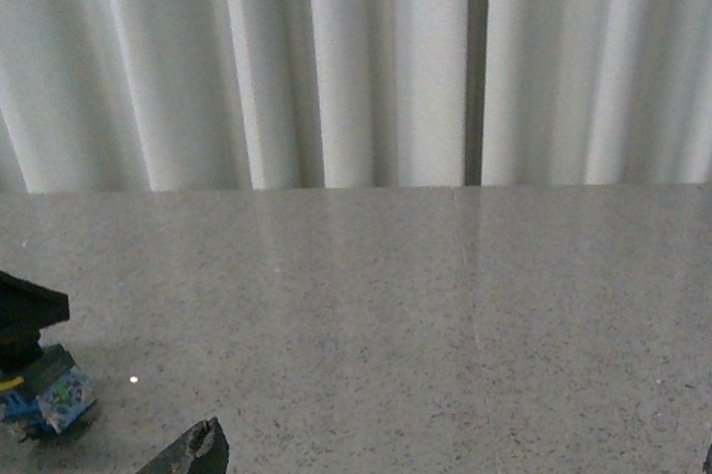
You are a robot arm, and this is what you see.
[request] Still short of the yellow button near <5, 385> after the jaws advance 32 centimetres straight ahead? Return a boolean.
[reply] false
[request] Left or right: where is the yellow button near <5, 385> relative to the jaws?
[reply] left
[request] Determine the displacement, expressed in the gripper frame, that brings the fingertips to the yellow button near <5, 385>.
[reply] left: 20.7 centimetres / down: 11.7 centimetres / forward: 16.0 centimetres
